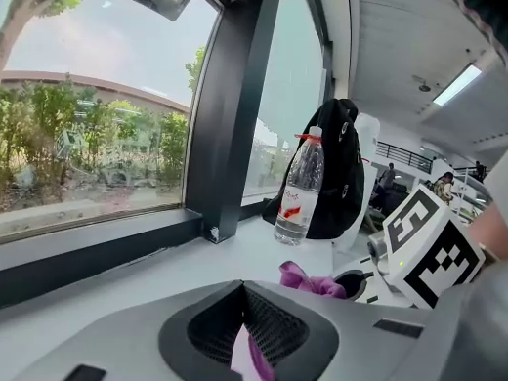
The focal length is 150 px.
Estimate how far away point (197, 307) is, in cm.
6.6
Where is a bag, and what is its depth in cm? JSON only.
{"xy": [346, 162], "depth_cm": 36.0}
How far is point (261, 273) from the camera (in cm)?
25.4
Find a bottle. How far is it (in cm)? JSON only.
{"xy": [300, 195], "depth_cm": 34.2}
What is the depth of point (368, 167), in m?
1.107
